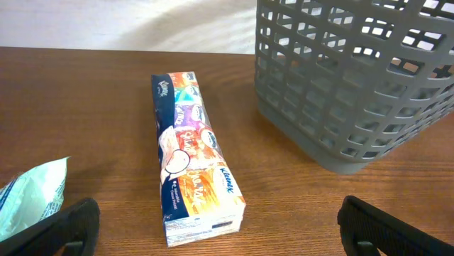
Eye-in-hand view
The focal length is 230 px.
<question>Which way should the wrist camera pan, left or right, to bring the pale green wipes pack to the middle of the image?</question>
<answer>left</answer>
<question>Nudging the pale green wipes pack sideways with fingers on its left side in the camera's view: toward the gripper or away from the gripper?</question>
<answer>toward the gripper</answer>
